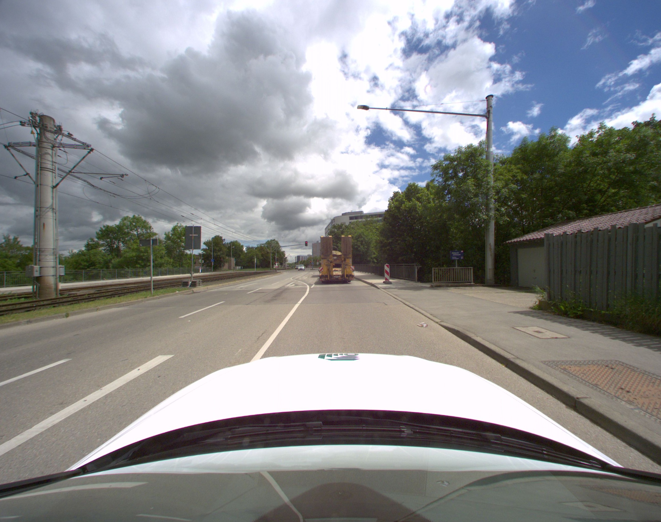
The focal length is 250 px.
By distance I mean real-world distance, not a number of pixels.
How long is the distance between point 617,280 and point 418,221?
16.6 m

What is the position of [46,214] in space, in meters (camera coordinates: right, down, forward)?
(-13.64, -2.12, 11.69)

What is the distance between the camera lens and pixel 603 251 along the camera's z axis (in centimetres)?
530

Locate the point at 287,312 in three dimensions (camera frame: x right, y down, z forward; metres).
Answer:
(-1.48, 1.64, 7.75)

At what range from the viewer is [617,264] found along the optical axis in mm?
4993

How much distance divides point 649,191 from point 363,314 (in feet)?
77.4

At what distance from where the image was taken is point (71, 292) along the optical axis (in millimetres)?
13904

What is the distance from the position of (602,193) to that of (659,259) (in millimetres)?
15772

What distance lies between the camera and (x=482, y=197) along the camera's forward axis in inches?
589

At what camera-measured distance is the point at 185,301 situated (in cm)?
1054

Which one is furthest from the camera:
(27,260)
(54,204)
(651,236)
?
(27,260)

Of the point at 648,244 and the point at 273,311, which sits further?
the point at 273,311

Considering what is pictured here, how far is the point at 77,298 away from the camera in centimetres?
1136

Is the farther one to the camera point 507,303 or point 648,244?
point 507,303

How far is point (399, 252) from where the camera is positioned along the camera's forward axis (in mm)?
22603

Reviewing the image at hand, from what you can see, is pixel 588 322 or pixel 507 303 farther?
pixel 507 303

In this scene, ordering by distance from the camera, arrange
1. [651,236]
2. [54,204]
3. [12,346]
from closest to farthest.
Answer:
[651,236] < [12,346] < [54,204]

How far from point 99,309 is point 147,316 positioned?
8.69ft

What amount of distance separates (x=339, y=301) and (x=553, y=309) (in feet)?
21.0

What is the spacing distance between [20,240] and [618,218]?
271ft

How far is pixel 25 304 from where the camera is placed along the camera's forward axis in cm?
978

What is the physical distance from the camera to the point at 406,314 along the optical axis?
7.20 m

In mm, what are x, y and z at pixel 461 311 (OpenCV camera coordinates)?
(3556, 1450, 6928)
